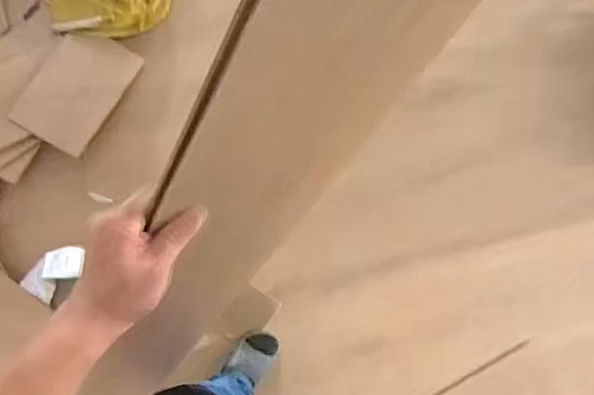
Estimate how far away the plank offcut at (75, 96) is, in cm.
140.4
